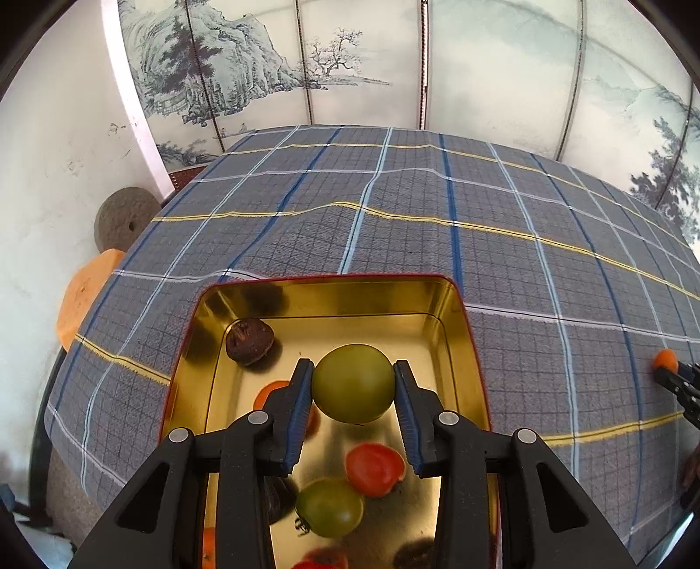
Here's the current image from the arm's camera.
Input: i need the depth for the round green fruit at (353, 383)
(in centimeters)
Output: 9.9 cm
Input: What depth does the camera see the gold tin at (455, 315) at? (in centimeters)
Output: 16.0 cm
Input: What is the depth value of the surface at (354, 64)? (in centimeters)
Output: 65.8 cm
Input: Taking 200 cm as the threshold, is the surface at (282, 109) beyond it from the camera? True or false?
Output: False
